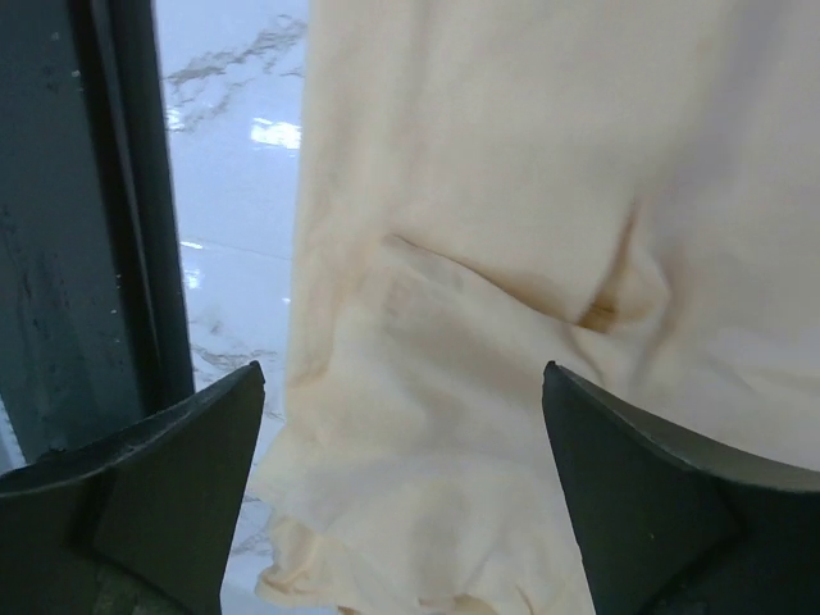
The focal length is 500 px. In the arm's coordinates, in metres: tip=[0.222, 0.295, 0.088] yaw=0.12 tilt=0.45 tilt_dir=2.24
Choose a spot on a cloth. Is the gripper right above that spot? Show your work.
Cloth: at (570, 182)
Going straight down, the gripper lands at: (446, 276)
Offset right in the picture ~ 0.046 m
Offset up in the picture ~ 0.044 m
Picture right, in the arm's axes = (cos(yaw), sin(yaw)) = (cos(0.12), sin(0.12)) = (0.993, 0.120)
Picture up, in the arm's axes = (-sin(yaw), cos(yaw)) = (-0.120, 0.993)
Move = offset right * picture right + offset up * picture up = 0.046 * (0.993, 0.120) + 0.044 * (-0.120, 0.993) = (0.040, 0.049) m
Goal = tip + move = (0.222, 0.295) + (0.040, 0.049) = (0.262, 0.344) m
Distance to move = sqrt(0.040**2 + 0.049**2) = 0.063 m
Lined up (within 0.02 m)? 0.063 >= 0.02, so no
